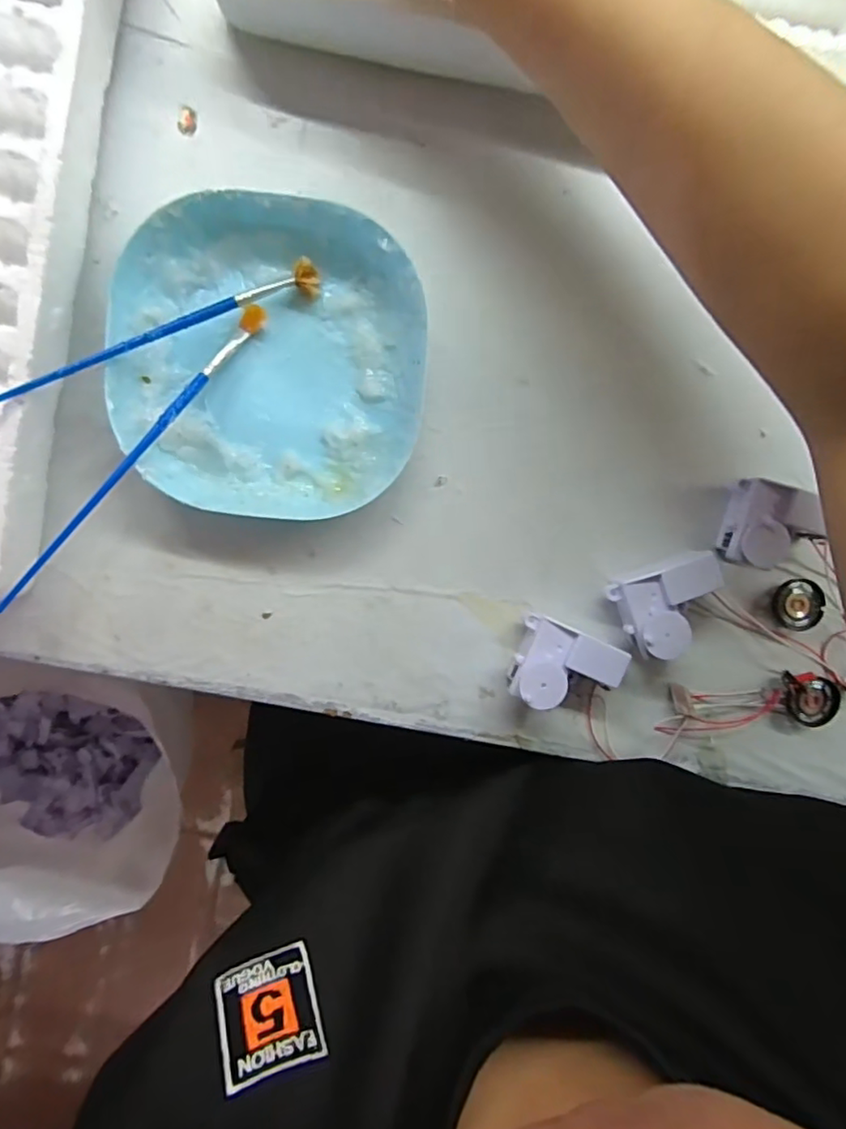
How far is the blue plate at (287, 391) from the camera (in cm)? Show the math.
Endpoints: (265, 193), (265, 519)
True size: about 14.5 cm
Size in the image = 519 - 193 = 326 px
Focal length: about 590 px
Depth = focal length * true size / size in the image = 590 * 14.5 / 326 = 26.2 cm
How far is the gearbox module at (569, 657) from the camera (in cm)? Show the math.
Endpoints: (524, 625), (627, 669)
True size: about 5.4 cm
Size in the image = sqrt((627 - 524)^2 + (669 - 625)^2) = 112 px
Depth = focal length * true size / size in the image = 590 * 5.4 / 112 = 28.4 cm
